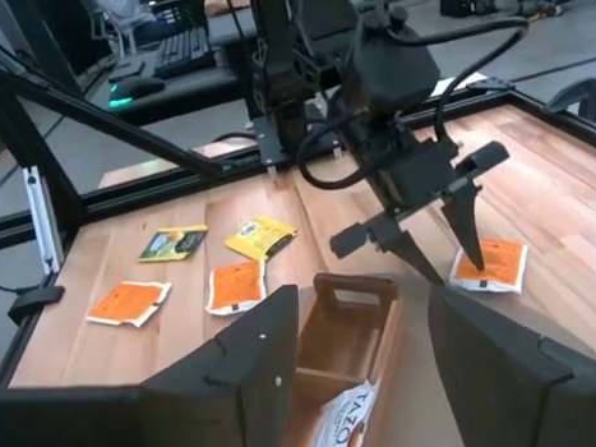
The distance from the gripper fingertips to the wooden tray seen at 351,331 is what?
The gap is 26.4 cm.
